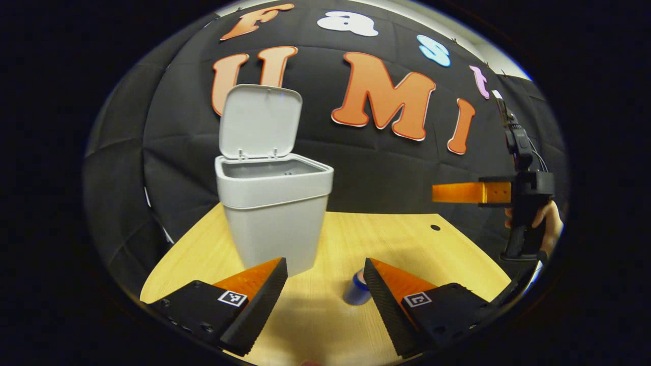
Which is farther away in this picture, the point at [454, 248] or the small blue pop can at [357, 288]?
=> The point at [454, 248].
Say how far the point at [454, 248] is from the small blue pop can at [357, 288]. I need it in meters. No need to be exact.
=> 0.52 metres.
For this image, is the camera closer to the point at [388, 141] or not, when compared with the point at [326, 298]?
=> No.
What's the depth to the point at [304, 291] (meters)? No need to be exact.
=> 0.31 metres.
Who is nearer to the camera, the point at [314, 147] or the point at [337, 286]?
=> The point at [337, 286].
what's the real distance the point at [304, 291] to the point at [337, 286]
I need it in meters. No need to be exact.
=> 0.08 metres.
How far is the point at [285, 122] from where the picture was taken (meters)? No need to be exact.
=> 0.39 metres.
